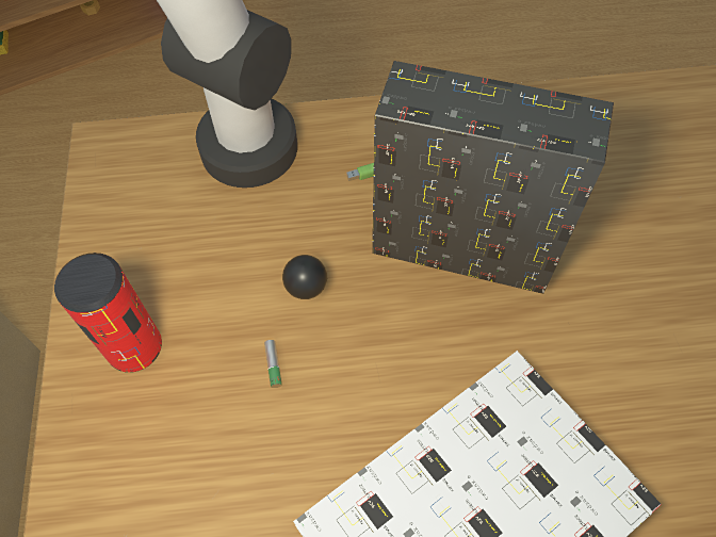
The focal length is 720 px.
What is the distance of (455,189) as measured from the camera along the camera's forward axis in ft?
1.938

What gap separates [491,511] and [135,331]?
328 millimetres

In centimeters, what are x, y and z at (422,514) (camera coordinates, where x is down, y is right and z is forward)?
(19.7, 5.2, 57.6)

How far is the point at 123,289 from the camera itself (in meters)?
0.560

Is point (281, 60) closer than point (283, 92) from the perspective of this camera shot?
Yes

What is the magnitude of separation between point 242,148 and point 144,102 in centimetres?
101.3

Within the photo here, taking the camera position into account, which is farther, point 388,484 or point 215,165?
point 215,165

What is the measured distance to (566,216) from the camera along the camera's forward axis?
0.582m

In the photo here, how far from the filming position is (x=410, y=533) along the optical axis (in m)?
0.569

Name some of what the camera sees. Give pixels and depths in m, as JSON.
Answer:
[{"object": "box", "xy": [482, 173], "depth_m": 0.564}, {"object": "ball", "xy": [305, 277], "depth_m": 0.660}, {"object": "battery", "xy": [273, 363], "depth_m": 0.650}, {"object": "can", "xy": [109, 311], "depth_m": 0.556}]

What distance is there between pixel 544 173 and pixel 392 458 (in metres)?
0.262

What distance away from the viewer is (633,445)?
62.2cm

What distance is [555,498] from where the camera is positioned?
1.908ft

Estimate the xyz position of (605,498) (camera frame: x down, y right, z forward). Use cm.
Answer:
(18.5, 19.9, 58.1)

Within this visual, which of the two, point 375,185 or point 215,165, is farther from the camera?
point 215,165

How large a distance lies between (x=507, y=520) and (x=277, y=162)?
406 mm

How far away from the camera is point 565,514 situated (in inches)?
22.65

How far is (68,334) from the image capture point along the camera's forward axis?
678 mm
